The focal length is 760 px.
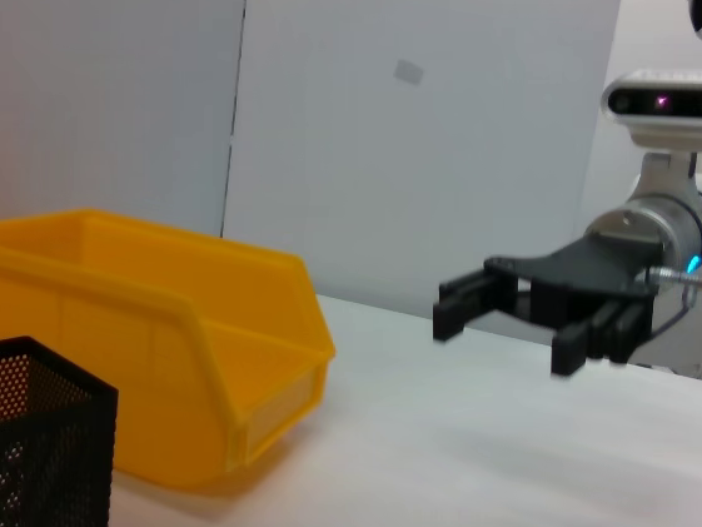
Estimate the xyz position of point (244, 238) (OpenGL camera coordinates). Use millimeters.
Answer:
(-128, 30, -913)

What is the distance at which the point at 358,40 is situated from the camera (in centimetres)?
84.1

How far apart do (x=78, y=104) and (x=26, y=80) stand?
0.062 meters

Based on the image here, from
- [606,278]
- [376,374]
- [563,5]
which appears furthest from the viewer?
[563,5]

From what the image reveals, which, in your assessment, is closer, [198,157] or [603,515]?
[603,515]

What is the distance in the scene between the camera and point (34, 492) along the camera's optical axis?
27.9 cm

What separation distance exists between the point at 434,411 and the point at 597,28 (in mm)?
449

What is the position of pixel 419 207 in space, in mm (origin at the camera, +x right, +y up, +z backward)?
(78, 64, -867)

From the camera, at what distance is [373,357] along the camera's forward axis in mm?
699

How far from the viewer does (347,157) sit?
87.0 centimetres

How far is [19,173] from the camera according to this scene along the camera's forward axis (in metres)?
0.555

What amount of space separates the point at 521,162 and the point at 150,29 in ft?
1.341

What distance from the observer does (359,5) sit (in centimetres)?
83.4

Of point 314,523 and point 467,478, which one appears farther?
point 467,478

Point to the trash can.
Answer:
(182, 339)

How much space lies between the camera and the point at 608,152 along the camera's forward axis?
2379 mm

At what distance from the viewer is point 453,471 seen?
512 millimetres

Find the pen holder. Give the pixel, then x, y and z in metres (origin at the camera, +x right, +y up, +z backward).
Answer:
[6, 451], at (-0.120, -0.066, -0.265)

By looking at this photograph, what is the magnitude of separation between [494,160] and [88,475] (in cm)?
63.5
